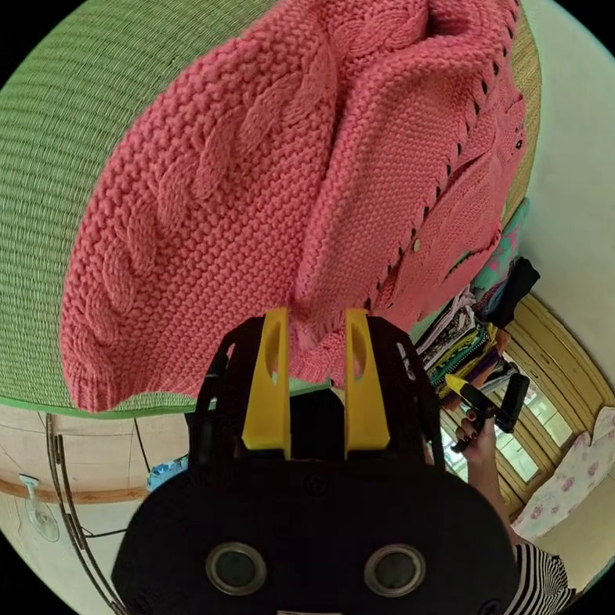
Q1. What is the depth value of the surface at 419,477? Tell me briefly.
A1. The surface at 419,477 sits 4.3 centimetres from the camera.

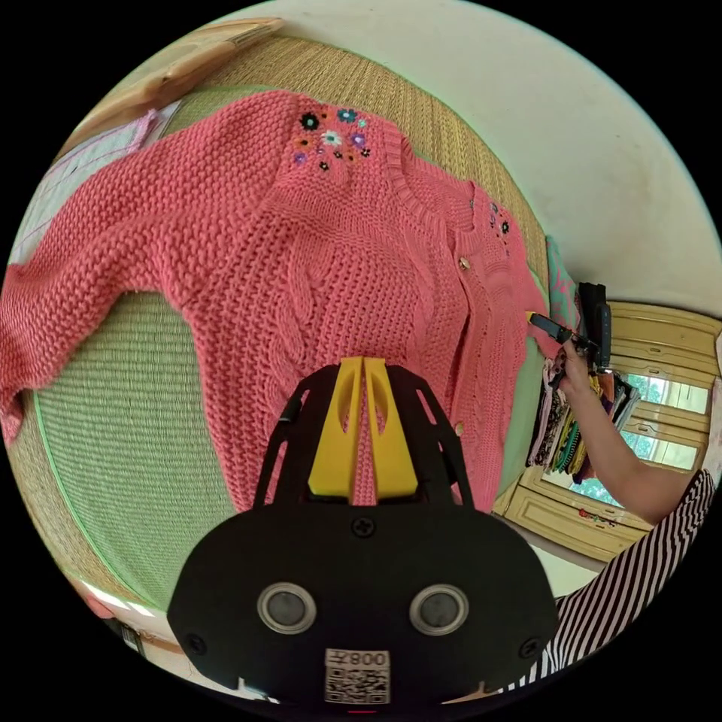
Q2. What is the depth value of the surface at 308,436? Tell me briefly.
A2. The surface at 308,436 sits 7.7 centimetres from the camera.

